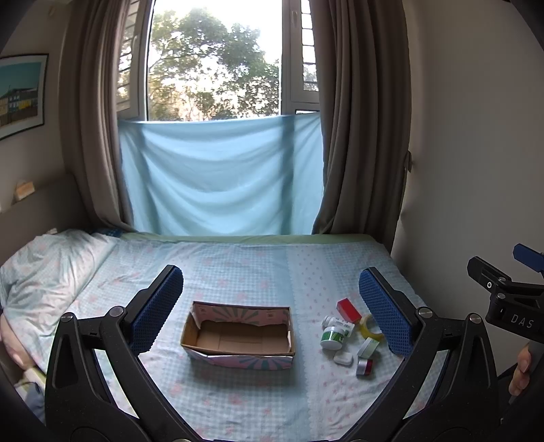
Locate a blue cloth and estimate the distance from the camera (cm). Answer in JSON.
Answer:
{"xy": [217, 177], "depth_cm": 118.3}

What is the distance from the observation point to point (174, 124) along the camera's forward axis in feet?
3.442

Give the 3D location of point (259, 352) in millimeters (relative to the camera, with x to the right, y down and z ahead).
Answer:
(-37, 434, 521)

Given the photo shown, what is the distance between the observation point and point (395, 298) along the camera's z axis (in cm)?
7.8

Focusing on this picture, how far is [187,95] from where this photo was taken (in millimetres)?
1020

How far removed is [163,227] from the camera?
1.318 metres

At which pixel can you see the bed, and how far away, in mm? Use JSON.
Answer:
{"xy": [237, 265], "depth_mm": 884}

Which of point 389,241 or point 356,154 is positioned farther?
point 389,241

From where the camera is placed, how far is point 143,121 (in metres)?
1.024

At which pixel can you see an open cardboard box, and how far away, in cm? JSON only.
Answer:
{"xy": [237, 334], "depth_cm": 57.6}

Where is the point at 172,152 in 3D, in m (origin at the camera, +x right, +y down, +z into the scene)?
(-0.588, -0.329, 1.112)

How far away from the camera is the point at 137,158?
3.639ft

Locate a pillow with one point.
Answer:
(44,268)

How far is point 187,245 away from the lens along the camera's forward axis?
99.4 cm

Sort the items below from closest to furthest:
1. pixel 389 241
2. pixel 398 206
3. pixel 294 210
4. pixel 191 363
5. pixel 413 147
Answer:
1. pixel 191 363
2. pixel 413 147
3. pixel 398 206
4. pixel 389 241
5. pixel 294 210

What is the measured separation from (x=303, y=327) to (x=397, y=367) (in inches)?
13.77

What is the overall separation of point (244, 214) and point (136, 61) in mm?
1245

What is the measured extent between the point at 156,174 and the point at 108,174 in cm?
32.9

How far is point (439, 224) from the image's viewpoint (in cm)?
70.8

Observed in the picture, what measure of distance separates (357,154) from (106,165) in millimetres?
1327

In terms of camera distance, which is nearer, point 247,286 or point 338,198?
point 247,286
